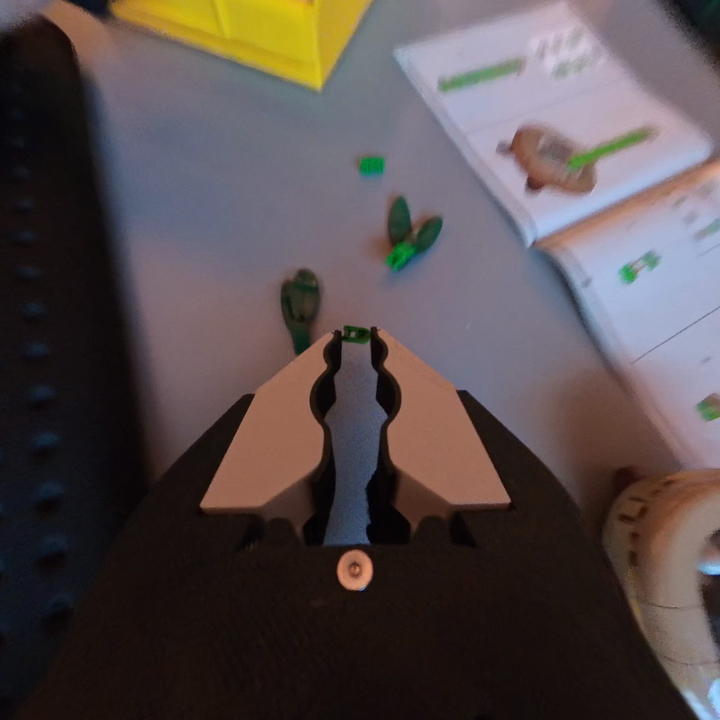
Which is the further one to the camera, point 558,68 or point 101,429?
point 558,68

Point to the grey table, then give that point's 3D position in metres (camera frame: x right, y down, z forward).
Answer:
(218,187), at (-0.094, -0.115, 0.201)

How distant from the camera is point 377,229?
0.661ft

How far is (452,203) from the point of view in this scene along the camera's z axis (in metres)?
0.21

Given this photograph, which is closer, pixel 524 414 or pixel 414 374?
pixel 414 374

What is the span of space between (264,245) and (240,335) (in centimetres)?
6.1

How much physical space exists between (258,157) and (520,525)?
0.821 feet

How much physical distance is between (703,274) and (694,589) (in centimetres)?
19.9

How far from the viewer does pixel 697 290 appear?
7.85 inches

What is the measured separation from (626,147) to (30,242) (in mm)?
393

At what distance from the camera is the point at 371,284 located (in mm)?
191

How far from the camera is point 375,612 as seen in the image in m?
0.04

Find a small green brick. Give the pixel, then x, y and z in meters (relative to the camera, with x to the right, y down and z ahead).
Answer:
[372, 165], at (0.008, -0.132, 0.206)

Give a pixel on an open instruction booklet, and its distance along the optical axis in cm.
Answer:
(584, 156), 22.5 cm

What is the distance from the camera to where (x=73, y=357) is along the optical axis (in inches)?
5.68

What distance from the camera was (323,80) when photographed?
0.728 ft

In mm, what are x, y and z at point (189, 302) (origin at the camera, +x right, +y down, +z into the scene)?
(-101, -34, 179)

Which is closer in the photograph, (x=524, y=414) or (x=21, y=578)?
(x=21, y=578)

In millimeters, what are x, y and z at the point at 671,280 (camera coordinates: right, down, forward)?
(202, -52, 196)

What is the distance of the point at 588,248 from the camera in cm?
19.2
